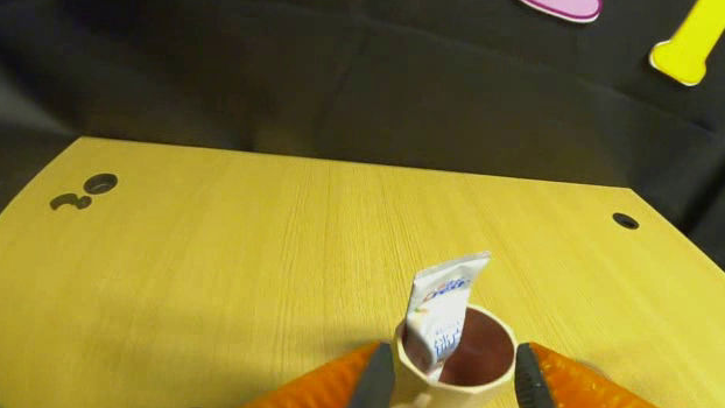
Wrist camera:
1. How far is the surface at (321, 400) away from the surface at (541, 72)? In centimeters, please. Reply in plain English.
The actual distance between the surface at (321, 400) and the surface at (541, 72) is close to 51.3 cm.
2. How far is the surface at (688, 406) away from the surface at (494, 174)? In centimeters, please. Reply in plain English.
The actual distance between the surface at (688, 406) and the surface at (494, 174) is close to 49.1 cm.
3. How far is the surface at (309, 154) away from the surface at (546, 232)? In centimeters, please. Reply in plain English.
The actual distance between the surface at (309, 154) and the surface at (546, 232) is close to 36.9 cm.
4. The surface at (230, 150) vs the surface at (541, 72), which is nearer the lens? Reply in plain English.
Between the surface at (230, 150) and the surface at (541, 72), the lens is nearest to the surface at (541, 72).
5. Need depth of the surface at (688, 406) from the camera. In centimeters, please. Reply in plain English.
The photo places the surface at (688, 406) at a depth of 21.1 cm.
6. Of the surface at (494, 174) and the surface at (546, 232), which sits deeper in the scene? Reply in plain English.
Between the surface at (494, 174) and the surface at (546, 232), the greater distance from the camera belongs to the surface at (494, 174).
7. From this vantage point, how far off is the surface at (321, 400)? In centimeters, please. Reply in plain English.
In camera coordinates, the surface at (321, 400) has a depth of 10.4 cm.
